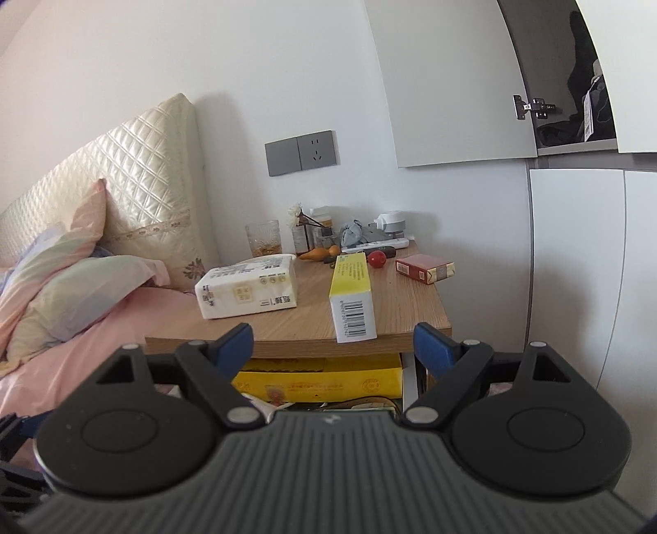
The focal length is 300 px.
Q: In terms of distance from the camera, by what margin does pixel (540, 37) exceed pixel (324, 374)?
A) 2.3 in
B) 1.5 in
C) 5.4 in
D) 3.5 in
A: C)
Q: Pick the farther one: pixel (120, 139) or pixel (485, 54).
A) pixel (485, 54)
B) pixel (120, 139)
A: B)
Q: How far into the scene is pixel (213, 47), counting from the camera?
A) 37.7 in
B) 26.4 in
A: B)
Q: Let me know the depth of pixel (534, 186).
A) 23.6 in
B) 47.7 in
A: A)
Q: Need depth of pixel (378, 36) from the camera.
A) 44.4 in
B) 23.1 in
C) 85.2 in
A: B)
